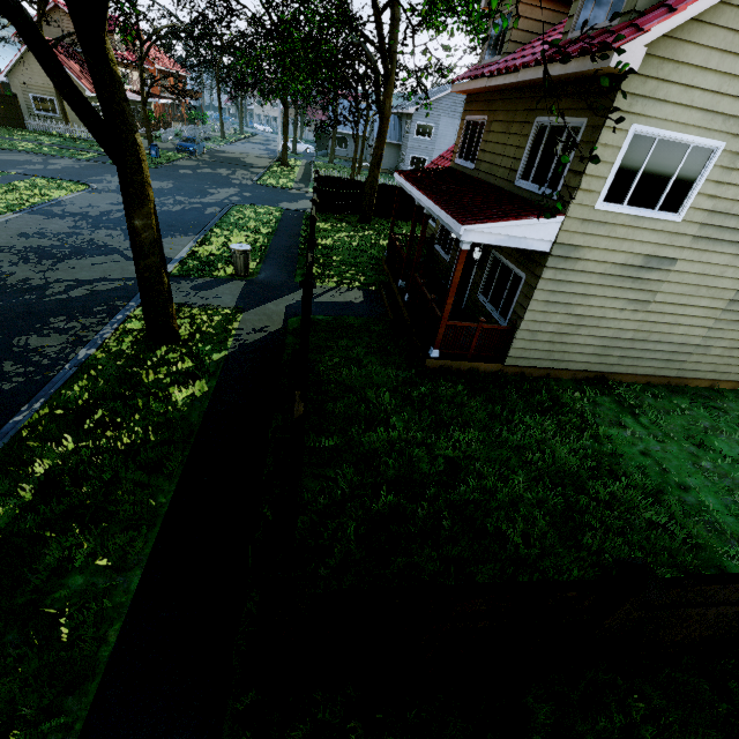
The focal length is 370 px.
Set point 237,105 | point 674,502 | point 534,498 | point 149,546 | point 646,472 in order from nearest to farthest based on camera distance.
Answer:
1. point 149,546
2. point 534,498
3. point 674,502
4. point 646,472
5. point 237,105

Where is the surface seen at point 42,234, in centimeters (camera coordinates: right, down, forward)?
(-1172, -482, 1323)

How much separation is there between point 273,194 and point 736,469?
87.0ft

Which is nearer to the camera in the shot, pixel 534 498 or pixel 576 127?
pixel 534 498

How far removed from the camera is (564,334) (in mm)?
8859

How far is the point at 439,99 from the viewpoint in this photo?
37750 mm

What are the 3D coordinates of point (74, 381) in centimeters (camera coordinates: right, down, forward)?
(-583, 24, 730)

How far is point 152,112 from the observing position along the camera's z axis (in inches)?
1671

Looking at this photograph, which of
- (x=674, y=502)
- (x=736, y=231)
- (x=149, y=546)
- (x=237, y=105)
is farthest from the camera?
(x=237, y=105)

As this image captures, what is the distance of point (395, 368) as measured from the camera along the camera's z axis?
28.9 feet

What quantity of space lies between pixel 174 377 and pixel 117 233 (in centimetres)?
1053

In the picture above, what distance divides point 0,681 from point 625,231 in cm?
1126

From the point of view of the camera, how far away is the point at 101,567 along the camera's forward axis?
443cm

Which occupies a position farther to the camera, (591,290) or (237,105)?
(237,105)

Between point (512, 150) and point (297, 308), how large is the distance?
23.3 feet

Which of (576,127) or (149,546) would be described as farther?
(576,127)

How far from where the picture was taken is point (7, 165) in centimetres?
2088

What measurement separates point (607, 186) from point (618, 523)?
19.9 feet

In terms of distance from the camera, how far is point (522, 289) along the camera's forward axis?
855cm

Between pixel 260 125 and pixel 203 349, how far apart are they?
88.7 meters

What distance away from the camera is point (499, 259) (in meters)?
9.75

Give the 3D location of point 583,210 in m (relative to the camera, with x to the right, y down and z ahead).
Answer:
(4.19, -3.11, 7.23)

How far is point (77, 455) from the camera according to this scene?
5840 millimetres
